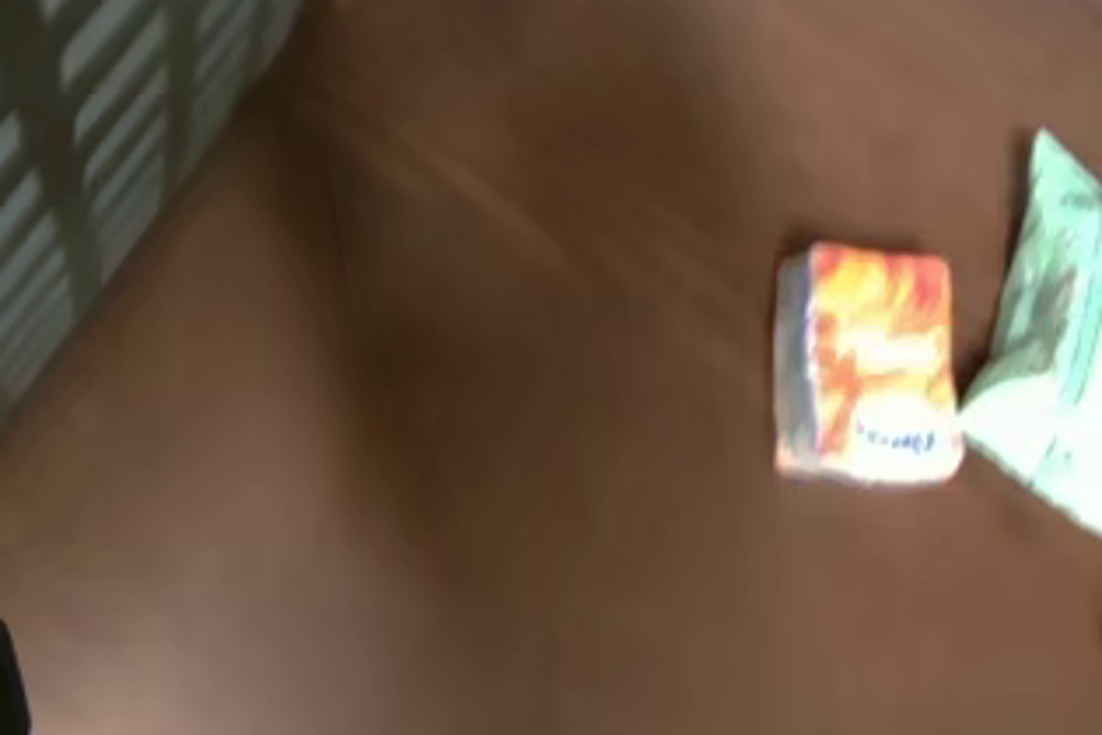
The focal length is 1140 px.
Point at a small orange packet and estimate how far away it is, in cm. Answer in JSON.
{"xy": [865, 299], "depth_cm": 37.1}
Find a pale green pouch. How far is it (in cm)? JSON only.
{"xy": [1065, 393], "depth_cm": 37.1}
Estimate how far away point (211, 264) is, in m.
0.350
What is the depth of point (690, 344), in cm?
38.2
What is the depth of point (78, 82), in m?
0.173
